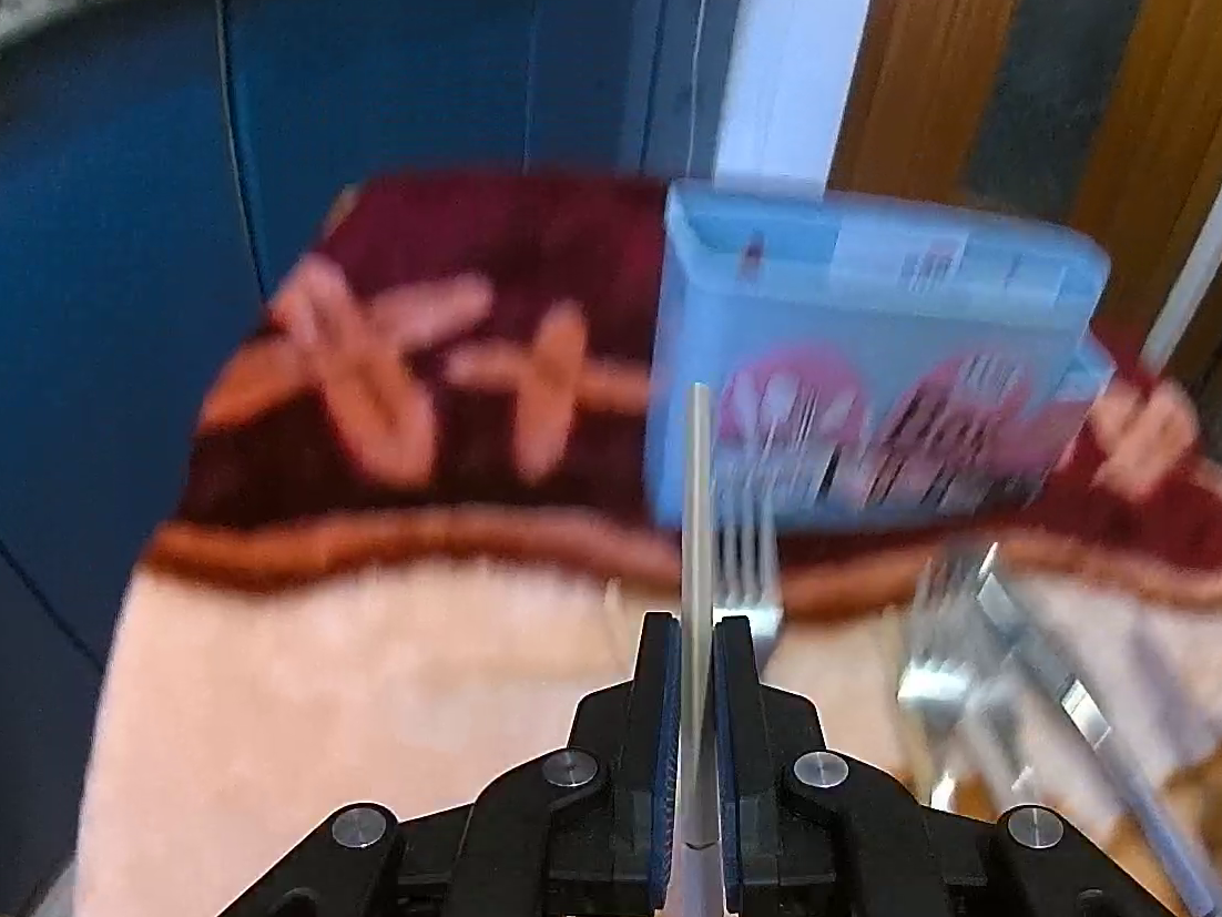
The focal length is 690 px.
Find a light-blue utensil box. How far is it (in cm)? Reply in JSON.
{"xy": [898, 365], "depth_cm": 21.8}
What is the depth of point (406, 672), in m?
0.195
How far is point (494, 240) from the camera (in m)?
0.390
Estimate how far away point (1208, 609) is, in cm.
26.1
